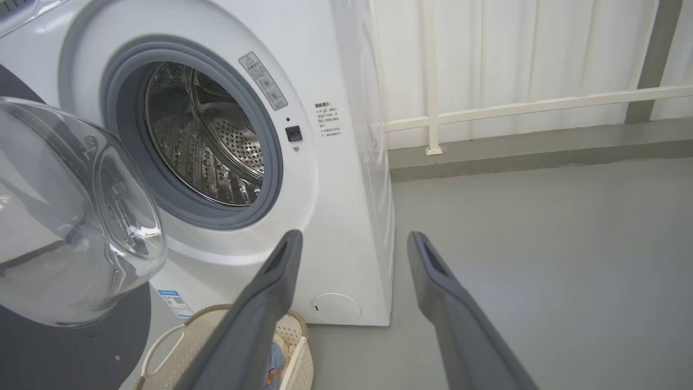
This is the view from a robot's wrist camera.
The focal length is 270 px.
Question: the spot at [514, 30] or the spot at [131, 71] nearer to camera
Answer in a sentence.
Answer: Of the two, the spot at [514, 30] and the spot at [131, 71], the one nearest the camera is the spot at [131, 71].

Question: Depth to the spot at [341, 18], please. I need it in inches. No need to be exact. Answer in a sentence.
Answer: The photo places the spot at [341, 18] at a depth of 12 inches.

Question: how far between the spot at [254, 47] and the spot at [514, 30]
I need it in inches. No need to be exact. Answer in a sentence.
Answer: The segment joining the spot at [254, 47] and the spot at [514, 30] has a length of 42 inches.

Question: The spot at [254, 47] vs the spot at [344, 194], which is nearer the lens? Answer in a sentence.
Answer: Between the spot at [254, 47] and the spot at [344, 194], the lens is nearest to the spot at [254, 47].

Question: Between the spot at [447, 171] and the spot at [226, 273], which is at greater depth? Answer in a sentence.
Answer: Seen from the camera, of the spot at [447, 171] and the spot at [226, 273] the further one is the spot at [447, 171].

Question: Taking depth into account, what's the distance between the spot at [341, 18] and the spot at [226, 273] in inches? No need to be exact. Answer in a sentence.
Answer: From the spot at [341, 18] to the spot at [226, 273] it is 20 inches.

